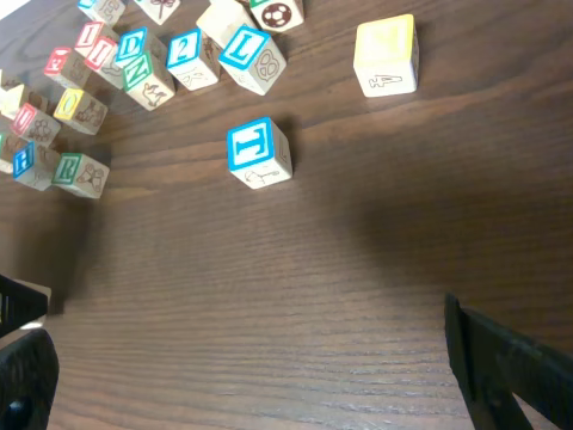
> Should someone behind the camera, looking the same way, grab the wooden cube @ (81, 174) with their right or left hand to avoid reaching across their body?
left
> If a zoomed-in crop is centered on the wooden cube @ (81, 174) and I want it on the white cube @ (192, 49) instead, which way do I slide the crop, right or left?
right
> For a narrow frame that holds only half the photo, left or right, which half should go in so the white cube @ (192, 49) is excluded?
right
